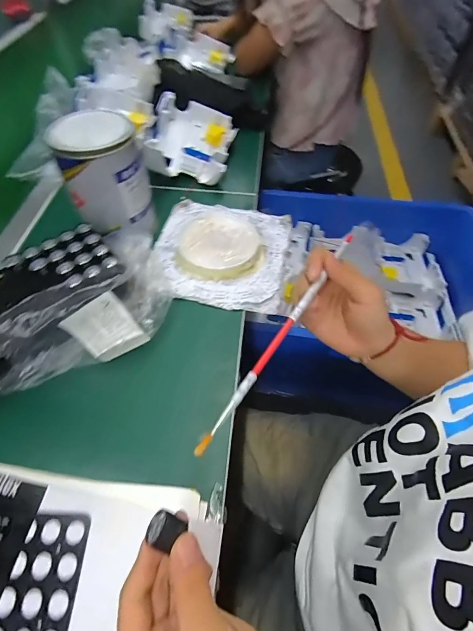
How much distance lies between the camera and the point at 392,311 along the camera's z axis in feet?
2.47

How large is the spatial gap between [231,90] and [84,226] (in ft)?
1.65

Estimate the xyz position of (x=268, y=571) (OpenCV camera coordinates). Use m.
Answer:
(0.044, 0.353, 0.471)

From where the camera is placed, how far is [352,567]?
297 mm

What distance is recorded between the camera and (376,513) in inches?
12.11

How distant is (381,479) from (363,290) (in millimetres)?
171

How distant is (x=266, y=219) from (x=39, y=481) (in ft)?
1.48

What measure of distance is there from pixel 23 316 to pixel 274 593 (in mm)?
464

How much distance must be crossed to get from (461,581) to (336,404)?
0.62 metres

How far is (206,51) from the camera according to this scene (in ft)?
2.77

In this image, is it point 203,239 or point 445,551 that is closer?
point 445,551

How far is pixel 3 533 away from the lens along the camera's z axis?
0.934 ft

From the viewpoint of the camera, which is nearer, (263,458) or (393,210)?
(263,458)

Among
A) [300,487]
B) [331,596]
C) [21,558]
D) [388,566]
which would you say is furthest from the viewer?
[300,487]

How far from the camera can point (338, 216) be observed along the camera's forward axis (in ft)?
2.73

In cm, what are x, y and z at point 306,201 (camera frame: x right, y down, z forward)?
(17.3, -28.2, 82.7)

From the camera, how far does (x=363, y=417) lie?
2.609 ft

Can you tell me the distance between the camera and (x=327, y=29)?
705 millimetres

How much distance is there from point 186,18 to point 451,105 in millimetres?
1566

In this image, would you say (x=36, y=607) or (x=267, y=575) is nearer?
(x=36, y=607)

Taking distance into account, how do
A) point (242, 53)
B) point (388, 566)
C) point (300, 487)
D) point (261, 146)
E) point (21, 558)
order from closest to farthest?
1. point (388, 566)
2. point (21, 558)
3. point (300, 487)
4. point (261, 146)
5. point (242, 53)

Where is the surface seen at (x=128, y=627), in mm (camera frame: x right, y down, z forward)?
(-61, 175, 191)

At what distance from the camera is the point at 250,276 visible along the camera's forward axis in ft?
1.54
